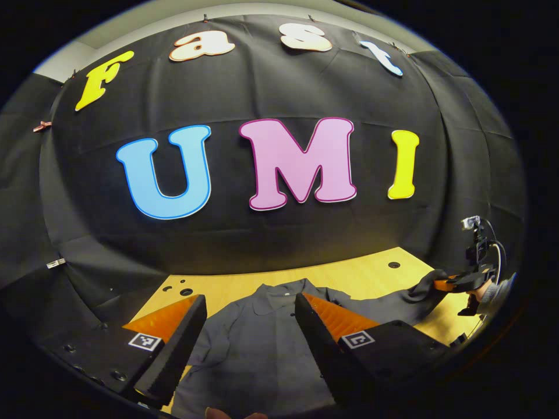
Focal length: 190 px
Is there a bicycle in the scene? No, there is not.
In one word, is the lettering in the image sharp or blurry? Sharp
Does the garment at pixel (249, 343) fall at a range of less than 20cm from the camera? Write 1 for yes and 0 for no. 0
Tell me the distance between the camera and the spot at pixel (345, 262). 74.0cm
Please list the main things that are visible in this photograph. The photograph shows colorful letters on a black curtain, a dark garment on a wooden table, and gripper fingers with orange parts.
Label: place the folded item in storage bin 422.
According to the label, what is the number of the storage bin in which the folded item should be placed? The folded item should be placed in storage bin 422.
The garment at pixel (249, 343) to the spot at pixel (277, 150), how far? 62.7cm
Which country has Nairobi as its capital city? Kenya
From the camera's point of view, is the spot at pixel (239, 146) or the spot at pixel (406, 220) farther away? the spot at pixel (406, 220)
